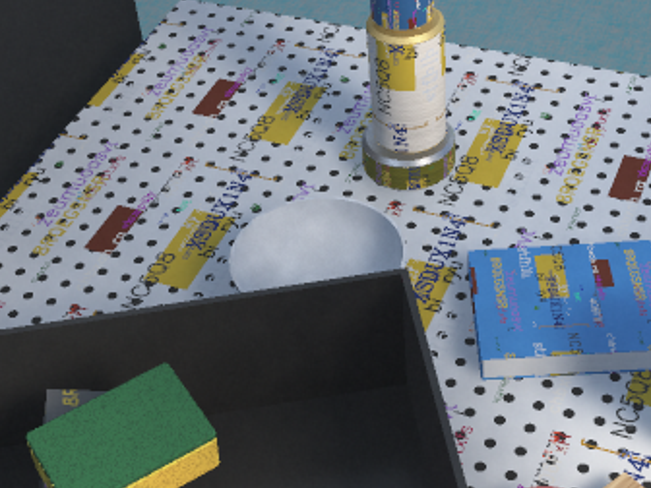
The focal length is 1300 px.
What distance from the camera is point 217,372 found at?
3.166ft

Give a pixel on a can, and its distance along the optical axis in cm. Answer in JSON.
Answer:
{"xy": [407, 86], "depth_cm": 110.7}

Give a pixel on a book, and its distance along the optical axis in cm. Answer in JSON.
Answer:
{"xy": [578, 306], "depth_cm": 102.0}

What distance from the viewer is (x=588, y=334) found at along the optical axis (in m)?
0.997

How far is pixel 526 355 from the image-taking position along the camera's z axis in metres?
0.986

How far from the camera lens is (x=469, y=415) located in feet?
3.207

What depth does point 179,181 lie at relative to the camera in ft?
3.983

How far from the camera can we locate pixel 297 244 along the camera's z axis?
1113 mm

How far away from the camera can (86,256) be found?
1.145 meters
